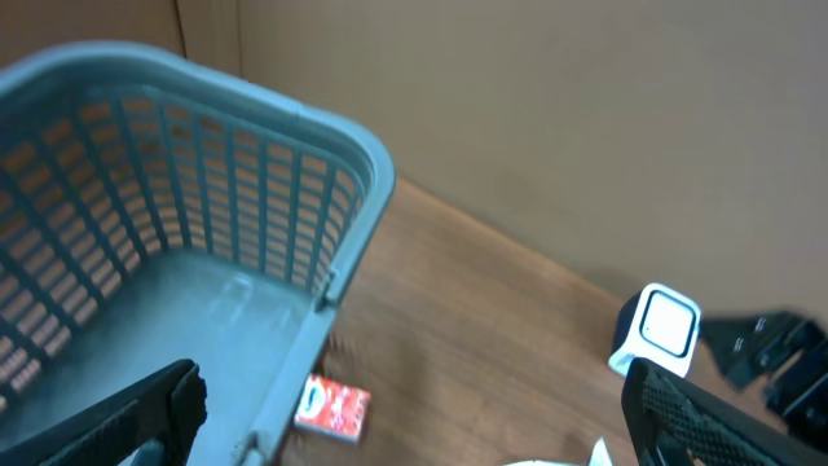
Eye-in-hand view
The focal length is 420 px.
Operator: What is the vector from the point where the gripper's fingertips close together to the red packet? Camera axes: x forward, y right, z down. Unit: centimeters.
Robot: (36.6, -8.8, 15.1)
